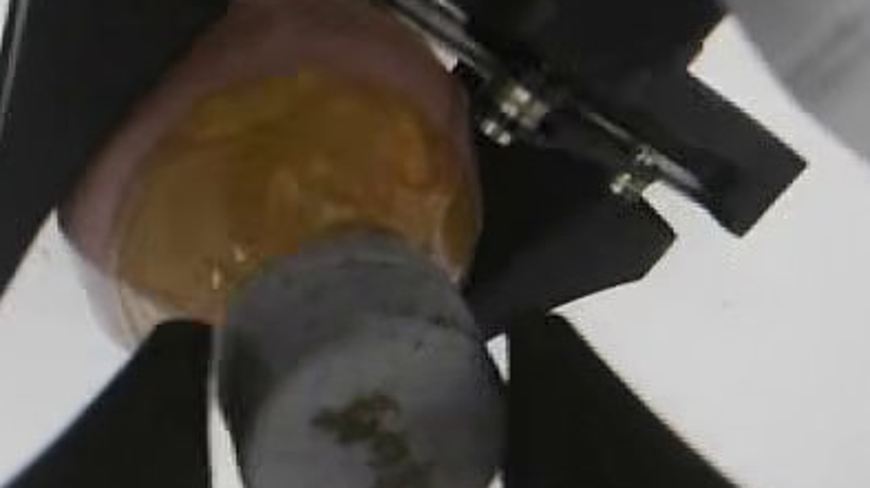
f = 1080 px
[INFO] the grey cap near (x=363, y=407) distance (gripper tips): 0.8 inches
